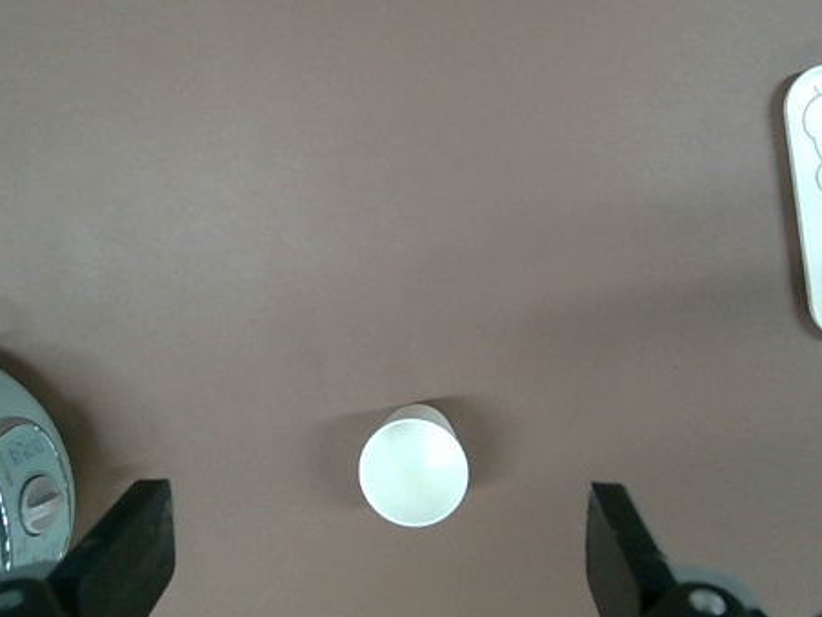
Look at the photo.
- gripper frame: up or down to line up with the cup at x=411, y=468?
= down
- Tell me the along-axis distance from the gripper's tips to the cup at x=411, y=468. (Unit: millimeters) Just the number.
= 336
